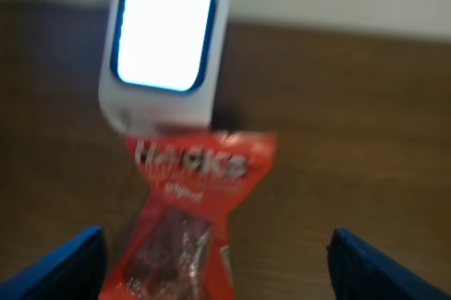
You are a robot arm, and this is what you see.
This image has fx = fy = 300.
What's the distance from the claw tips to the glossy red plastic snack bag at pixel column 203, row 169?
1. 21.7 cm
2. 68.8 cm
3. 12.2 cm
4. 38.7 cm
3
